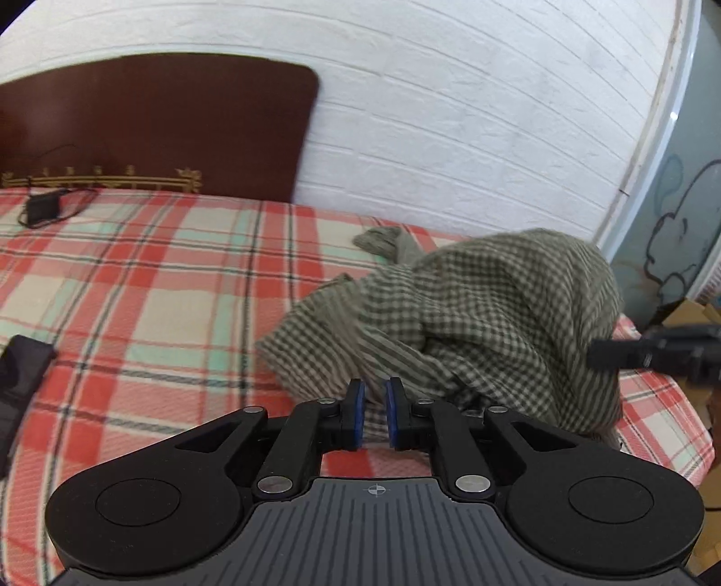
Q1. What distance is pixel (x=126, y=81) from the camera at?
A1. approximately 36.0 cm

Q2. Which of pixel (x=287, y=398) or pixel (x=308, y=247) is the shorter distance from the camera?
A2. pixel (x=287, y=398)

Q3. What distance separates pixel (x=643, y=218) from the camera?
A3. approximately 75.0 cm

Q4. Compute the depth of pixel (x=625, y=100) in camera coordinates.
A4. approximately 56.0 cm

